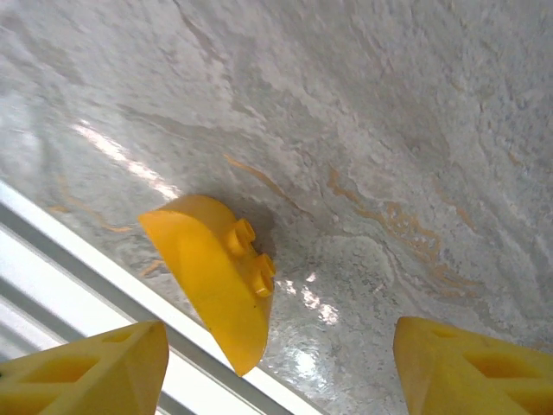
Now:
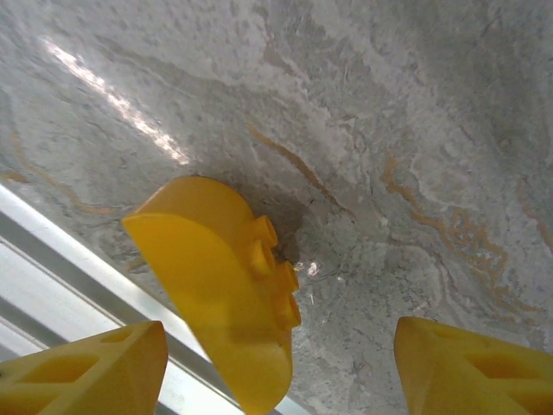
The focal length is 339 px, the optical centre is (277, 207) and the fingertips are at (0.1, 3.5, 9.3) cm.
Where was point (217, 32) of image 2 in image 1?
[198, 94]
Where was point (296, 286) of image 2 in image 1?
[272, 271]
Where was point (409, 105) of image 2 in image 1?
[339, 128]
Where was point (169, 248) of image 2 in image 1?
[170, 237]
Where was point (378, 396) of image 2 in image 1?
[358, 377]
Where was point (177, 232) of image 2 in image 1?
[174, 224]
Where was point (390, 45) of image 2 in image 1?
[318, 90]
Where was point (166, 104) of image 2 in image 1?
[166, 145]
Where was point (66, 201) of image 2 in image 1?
[97, 223]
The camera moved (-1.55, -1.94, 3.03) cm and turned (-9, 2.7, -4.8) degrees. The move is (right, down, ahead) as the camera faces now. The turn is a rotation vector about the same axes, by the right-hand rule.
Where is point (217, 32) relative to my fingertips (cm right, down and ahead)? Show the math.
In image 1: (198, 94)
Lens distortion: small
Corrected for the turn = (198, 94) rotated by (9, -2.7, 4.8) degrees = (188, 22)
Shift in x = 188 - 217 = -29 px
Pixels from centre = 188 - 277 = -89 px
Depth = (focal length * move right - pixels from centre * move ahead) / shift = (339 * (-1.55) - (-89) * 3.03) / (-29) = (-525.45 - (-269.67)) / (-29) = -255.78 / (-29) = 8.8 cm
Right of the camera = (x - centre x) * depth / focal length = (217 - 277) * 8.8 / 339 = -1.6 cm
Down from the camera = (y - centre y) * depth / focal length = (32 - 207) * 8.8 / 339 = -4.5 cm
Offset = (right, down, depth) - fingertips = (-1.6, -4.5, 8.8) - (0.1, 3.5, 9.3) = (-1.7, -8.0, -0.5) cm
Is that point where the fingertips would close? no
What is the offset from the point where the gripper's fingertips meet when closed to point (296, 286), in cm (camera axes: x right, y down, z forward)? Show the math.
In image 1: (272, 271)
Lens distortion: small
Corrected for the turn = (272, 271) rotated by (9, -2.7, 4.8) degrees = (253, 216)
Shift in y = 216 - 286 = -70 px
Pixels from centre = 216 - 207 = 9 px
Depth = (focal length * move down - pixels from centre * move ahead) / shift = (339 * (-1.94) - 9 * 3.03) / (-70) = (-657.66 - 27.27) / (-70) = -684.93 / (-70) = 9.8 cm
Right of the camera = (x - centre x) * depth / focal length = (296 - 277) * 9.8 / 339 = 0.5 cm
Down from the camera = (y - centre y) * depth / focal length = (286 - 207) * 9.8 / 339 = 2.3 cm
Offset = (right, down, depth) - fingertips = (0.5, 2.3, 9.8) - (0.1, 3.5, 9.3) = (0.4, -1.2, 0.5) cm
Is that point where the fingertips would close? maybe
